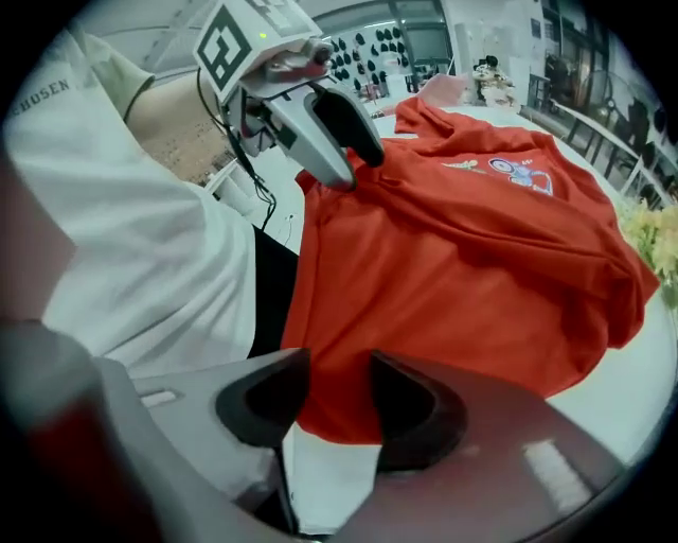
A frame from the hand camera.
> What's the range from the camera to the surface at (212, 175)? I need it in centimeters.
186.9 cm
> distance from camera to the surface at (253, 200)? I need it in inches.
90.7 in
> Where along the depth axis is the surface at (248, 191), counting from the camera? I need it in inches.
87.6 in
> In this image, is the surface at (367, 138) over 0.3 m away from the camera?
No
